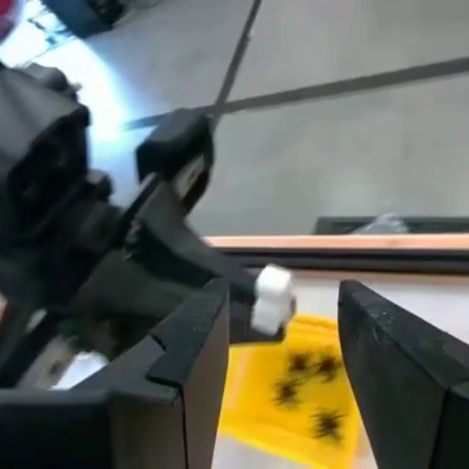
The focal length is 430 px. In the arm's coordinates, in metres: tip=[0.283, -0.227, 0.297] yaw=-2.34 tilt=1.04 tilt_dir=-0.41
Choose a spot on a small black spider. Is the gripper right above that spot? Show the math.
Small black spider: at (285, 397)
Where the gripper would land: (468, 441)
Gap right in the image ≈ -0.148 m
Gap up in the image ≈ 0.047 m
Image right, in the arm's axes = (cos(yaw), sin(yaw)) = (cos(-2.34), sin(-2.34)) = (-0.696, -0.718)
Image up, in the arm's axes = (-sin(yaw), cos(yaw)) = (0.718, -0.696)
Move = gap right · image right + gap up · image up = -0.148 · (-0.696, -0.718) + 0.047 · (0.718, -0.696) = (0.137, 0.074) m
New position = tip + move = (0.283, -0.227) + (0.137, 0.074) = (0.420, -0.153) m
Length of the move = √(0.137² + 0.074²) = 0.156 m
Lined up (within 0.02 m)? 0.156 ≥ 0.02, so no
